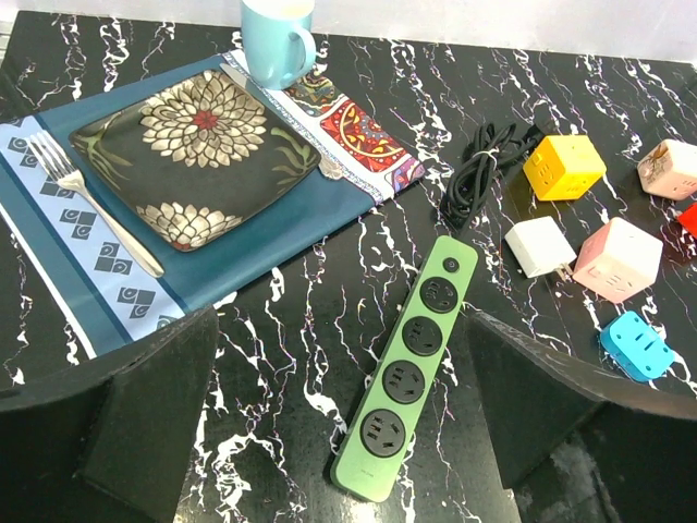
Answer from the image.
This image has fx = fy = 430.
Query: If a detector's box slid from the blue plug onto the green power strip by mistake, did it slide right or left?
Result: Left
Query: If the picture were rotated 90 degrees clockwise, would the pink block at (618,262) appear above or below the green power strip?
Result: Below
Query: Suppose the image is cut in two down the middle and only the right piece is saved. Is the blue plug in the saved piece?
Result: Yes
Query: If pixel rows were numbered from the bottom of the photo upward, which of the green power strip or the blue plug would sit on a lower-numbered row?
Result: The green power strip
